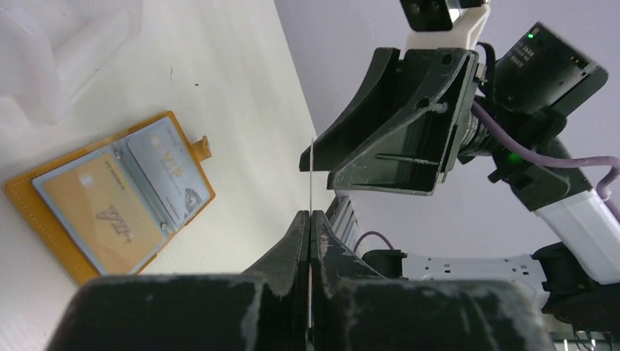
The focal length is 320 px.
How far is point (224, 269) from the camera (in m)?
0.350
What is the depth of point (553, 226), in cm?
35.0
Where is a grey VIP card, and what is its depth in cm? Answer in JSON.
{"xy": [156, 145], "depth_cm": 28.7}
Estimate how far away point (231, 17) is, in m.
0.475
